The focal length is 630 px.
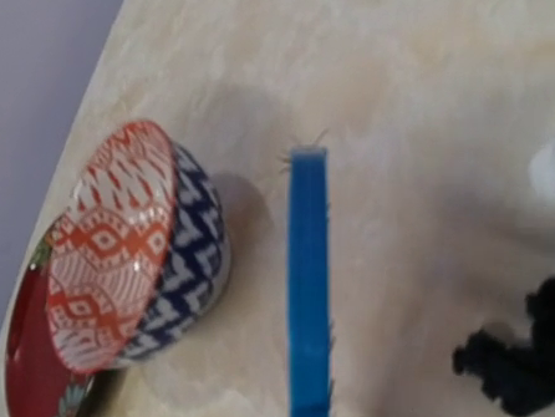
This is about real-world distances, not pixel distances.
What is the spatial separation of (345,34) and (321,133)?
0.05m

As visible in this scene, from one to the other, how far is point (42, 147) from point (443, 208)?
1.446 feet

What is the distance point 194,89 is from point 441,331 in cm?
23.1

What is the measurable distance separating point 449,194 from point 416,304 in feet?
0.13

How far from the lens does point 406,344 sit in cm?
21.2

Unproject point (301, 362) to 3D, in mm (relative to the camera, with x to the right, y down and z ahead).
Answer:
(4, 29, 116)

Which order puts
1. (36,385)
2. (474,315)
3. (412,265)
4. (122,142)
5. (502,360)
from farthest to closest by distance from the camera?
1. (36,385)
2. (122,142)
3. (412,265)
4. (474,315)
5. (502,360)

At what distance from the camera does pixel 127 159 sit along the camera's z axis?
0.32 m

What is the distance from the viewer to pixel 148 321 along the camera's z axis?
0.24m

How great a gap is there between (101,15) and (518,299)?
0.49 m

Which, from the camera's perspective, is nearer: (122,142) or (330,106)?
(330,106)

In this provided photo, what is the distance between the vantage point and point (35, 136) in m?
0.55

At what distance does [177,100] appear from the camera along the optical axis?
389mm

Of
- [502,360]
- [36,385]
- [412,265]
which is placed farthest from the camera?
[36,385]

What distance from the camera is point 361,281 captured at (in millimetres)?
236

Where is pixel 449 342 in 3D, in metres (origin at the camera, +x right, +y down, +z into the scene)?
(0.056, 0.044, 0.199)

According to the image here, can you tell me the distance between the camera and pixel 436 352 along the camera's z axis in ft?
0.66

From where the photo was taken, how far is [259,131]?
1.028 ft

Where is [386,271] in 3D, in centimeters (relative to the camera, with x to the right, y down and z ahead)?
(3.9, 2.3, 22.8)

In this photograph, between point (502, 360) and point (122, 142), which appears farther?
point (122, 142)

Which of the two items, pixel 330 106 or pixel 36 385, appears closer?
pixel 330 106

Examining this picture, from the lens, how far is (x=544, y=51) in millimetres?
202

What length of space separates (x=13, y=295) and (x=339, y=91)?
375 millimetres
